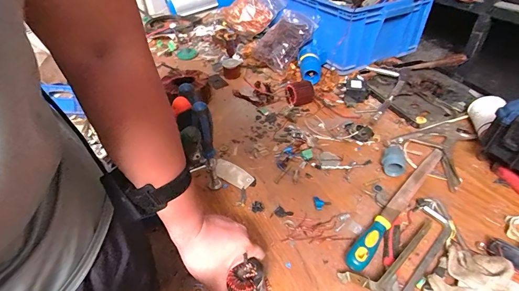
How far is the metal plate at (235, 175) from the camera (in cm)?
62.6
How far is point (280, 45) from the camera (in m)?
0.93
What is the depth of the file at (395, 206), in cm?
54.1
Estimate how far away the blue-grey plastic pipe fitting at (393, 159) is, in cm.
61.3
